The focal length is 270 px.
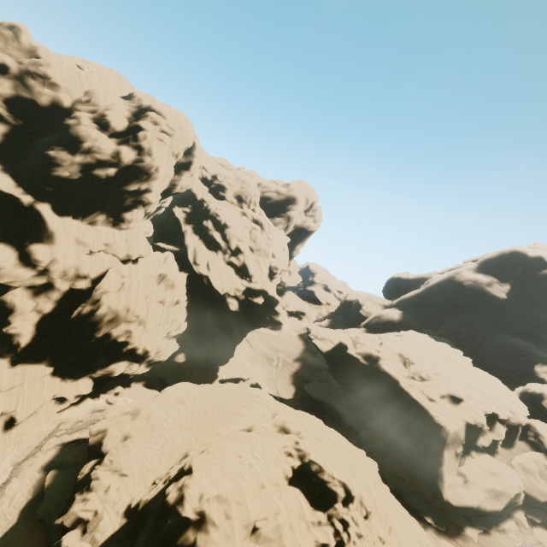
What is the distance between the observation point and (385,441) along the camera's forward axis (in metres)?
44.2

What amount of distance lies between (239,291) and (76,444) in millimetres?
30074

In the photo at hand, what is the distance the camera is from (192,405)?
27516 millimetres

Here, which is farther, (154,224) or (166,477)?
(154,224)

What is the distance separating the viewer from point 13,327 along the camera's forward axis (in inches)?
1006

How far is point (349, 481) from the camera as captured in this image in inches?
685

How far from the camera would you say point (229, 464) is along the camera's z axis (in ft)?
53.4

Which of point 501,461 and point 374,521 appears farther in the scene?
point 501,461

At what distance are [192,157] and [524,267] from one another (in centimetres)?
8677

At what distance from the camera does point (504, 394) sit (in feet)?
149

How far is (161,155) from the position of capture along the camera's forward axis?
3406 cm

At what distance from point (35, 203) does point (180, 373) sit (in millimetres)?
32636

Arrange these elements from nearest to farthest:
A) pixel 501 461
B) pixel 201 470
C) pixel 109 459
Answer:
pixel 201 470
pixel 109 459
pixel 501 461

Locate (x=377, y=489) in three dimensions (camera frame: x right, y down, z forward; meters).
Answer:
(9.20, 19.12, 24.23)

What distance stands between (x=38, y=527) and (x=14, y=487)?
4.81 metres

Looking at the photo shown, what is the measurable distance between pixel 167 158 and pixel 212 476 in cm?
3532

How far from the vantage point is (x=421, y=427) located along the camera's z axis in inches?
1524

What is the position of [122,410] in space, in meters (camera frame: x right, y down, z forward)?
(-15.00, 13.64, 27.19)

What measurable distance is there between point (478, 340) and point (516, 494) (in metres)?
36.1

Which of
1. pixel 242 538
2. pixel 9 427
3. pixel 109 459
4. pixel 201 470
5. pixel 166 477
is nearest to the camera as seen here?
pixel 242 538

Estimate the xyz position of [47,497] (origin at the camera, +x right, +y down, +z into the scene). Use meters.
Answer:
(-17.07, 16.88, 20.66)

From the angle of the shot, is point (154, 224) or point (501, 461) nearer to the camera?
point (501, 461)

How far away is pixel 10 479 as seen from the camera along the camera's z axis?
2195 centimetres
